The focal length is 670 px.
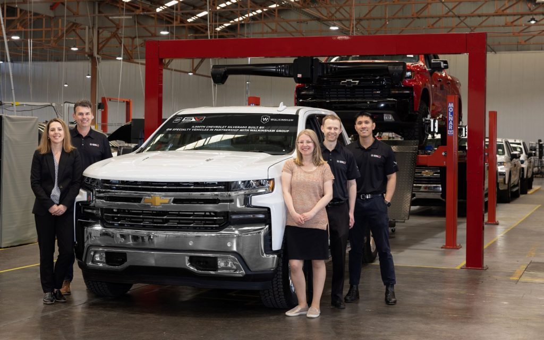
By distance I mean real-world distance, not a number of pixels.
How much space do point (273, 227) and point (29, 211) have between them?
5.99 m

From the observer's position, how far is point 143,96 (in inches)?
1661

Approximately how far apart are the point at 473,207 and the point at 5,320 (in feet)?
17.3

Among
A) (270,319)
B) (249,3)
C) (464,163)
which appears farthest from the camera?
(249,3)

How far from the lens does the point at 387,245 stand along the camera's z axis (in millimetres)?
6254

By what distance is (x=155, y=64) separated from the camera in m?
9.18

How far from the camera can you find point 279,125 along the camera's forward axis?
21.8 ft

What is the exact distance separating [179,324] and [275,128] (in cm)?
217

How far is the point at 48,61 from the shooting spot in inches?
1565

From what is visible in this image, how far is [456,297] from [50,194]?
3.99m

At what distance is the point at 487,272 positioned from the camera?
26.2 ft

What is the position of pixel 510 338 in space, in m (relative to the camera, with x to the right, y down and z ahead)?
(1.83, 1.29, 5.12)

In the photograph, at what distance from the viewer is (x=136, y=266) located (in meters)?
5.44

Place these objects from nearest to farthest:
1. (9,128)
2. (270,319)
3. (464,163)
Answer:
(270,319)
(9,128)
(464,163)

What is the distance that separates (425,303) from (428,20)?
29.7m

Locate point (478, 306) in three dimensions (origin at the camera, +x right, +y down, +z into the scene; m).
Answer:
(1.92, 1.27, 6.22)

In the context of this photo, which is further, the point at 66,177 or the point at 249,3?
the point at 249,3

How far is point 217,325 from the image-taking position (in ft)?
17.7

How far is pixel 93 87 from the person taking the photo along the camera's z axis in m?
33.2

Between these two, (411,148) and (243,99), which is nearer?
(411,148)

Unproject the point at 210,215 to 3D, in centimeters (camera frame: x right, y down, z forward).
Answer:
(-50, 36, 537)

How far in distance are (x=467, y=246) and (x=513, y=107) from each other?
107ft

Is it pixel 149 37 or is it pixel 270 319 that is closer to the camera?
pixel 270 319
